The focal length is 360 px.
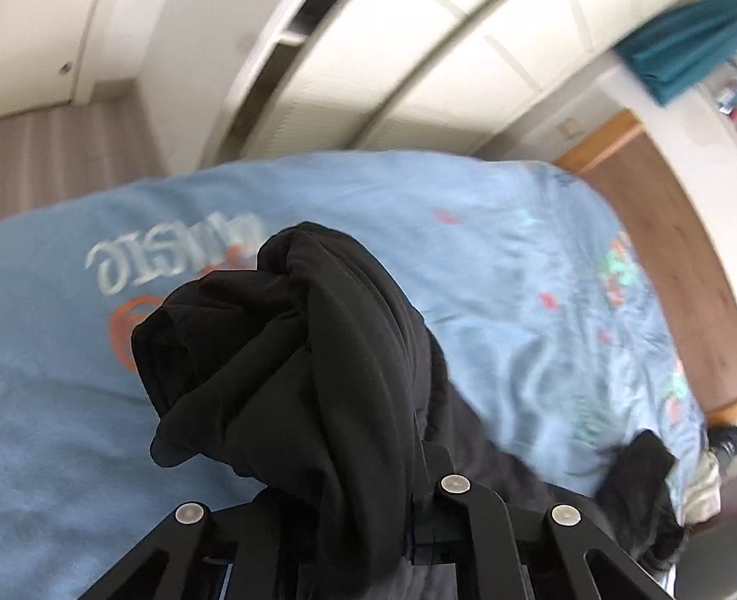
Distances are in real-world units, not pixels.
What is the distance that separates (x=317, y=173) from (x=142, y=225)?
0.208 metres

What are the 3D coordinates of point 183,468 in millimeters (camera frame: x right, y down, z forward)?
(-113, 100, 180)

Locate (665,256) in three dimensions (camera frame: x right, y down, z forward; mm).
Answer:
(1280, -211, 1156)

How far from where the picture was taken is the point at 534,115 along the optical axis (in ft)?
4.717

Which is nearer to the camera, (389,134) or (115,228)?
(115,228)

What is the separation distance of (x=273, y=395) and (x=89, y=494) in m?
0.175

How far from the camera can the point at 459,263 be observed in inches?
17.97

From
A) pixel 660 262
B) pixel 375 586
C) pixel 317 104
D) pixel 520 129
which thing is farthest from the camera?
pixel 520 129

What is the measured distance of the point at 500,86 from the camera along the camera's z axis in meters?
1.012

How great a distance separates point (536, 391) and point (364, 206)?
12.28 inches

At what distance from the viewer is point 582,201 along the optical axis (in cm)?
110.4

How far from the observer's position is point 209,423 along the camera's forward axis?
0.286 ft

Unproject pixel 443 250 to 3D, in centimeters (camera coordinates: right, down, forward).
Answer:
(9.5, -6.4, 44.9)

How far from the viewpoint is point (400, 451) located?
0.074 m

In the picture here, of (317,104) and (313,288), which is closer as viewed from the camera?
(313,288)

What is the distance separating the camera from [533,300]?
0.547 meters

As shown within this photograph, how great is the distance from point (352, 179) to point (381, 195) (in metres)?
0.043

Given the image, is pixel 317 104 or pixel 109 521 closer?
pixel 109 521

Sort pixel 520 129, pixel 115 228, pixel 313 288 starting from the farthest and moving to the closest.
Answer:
pixel 520 129, pixel 115 228, pixel 313 288

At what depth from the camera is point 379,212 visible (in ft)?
1.352

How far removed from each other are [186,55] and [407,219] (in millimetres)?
723

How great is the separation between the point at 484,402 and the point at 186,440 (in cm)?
32.1

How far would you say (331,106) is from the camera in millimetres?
804
